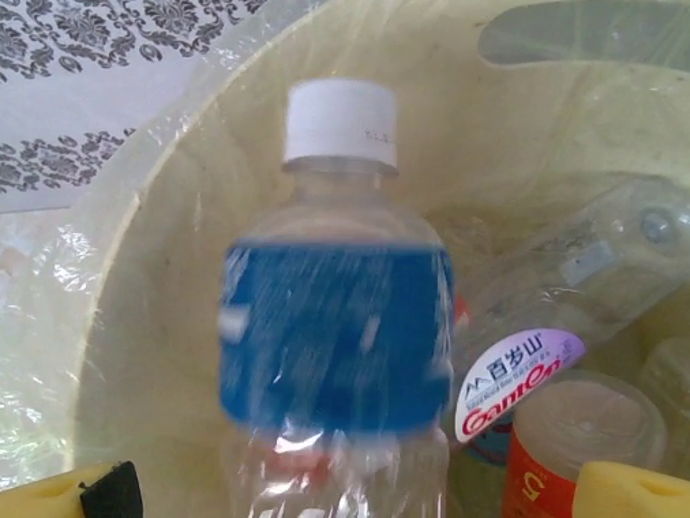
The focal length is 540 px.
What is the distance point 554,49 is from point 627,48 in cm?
2.5

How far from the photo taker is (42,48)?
14.02 inches

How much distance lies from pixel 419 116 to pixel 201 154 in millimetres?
93

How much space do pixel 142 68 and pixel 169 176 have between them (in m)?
0.25

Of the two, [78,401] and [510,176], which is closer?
[78,401]

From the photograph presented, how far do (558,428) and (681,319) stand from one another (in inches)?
4.77

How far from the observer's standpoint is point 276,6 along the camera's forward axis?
0.17 m

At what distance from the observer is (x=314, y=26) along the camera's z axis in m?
0.17

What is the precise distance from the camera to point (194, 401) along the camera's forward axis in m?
0.17

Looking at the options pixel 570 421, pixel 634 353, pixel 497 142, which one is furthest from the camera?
pixel 634 353

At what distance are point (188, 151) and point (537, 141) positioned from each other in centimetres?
15.6

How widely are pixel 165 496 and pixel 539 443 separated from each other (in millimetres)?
140

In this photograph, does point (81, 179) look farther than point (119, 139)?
Yes

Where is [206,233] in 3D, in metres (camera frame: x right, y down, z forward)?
(-0.045, -0.008, 0.175)

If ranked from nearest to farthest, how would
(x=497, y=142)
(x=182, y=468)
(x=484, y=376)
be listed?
(x=182, y=468), (x=484, y=376), (x=497, y=142)

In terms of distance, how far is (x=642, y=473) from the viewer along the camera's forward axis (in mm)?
82

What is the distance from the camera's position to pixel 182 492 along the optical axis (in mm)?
158

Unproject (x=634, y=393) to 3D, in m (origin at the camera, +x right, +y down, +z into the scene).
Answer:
(0.120, 0.056, 0.217)

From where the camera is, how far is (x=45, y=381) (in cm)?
13.2

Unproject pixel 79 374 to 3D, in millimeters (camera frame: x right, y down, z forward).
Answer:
(-67, 29, 135)

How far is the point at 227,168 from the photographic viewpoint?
0.17 m

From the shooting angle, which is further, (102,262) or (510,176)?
(510,176)

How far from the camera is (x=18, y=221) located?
558 mm
